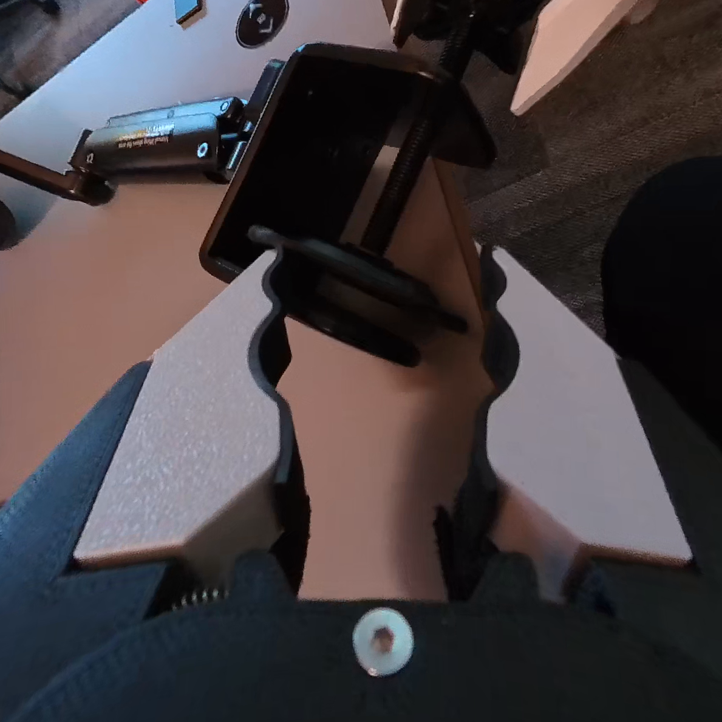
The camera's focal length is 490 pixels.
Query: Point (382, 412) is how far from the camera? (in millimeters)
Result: 189
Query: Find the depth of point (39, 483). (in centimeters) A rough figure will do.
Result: 7
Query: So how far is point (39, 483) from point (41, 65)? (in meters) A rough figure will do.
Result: 2.47
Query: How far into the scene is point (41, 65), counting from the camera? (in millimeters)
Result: 1871
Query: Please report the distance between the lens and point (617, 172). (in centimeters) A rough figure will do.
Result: 84
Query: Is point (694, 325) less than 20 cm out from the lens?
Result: No.
